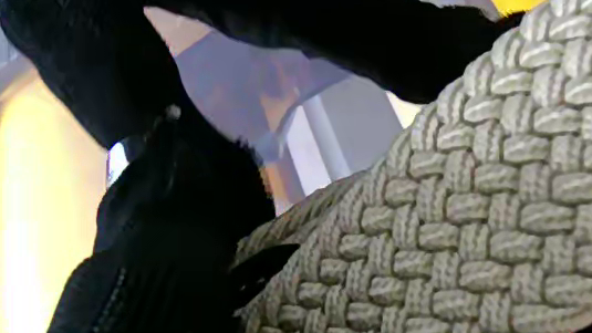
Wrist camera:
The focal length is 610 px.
### I'd like the distance from the camera to the cream braided belt at x=531, y=197. (in inches) Leave out the unit.
2.5

### is the camera less than 3.2 inches away from the surface at x=114, y=66
Reply YES or NO.
NO

### Assess if the surface at x=525, y=287 is at a larger distance from the camera than the surface at x=17, y=201. Reply YES or NO.
NO

### closest to cam between the surface at x=3, y=207 and the surface at x=528, y=318?
surface at x=528, y=318

### how far away is the surface at x=533, y=214 from the camera in this shot
(in inches) Leave out the unit.
2.5

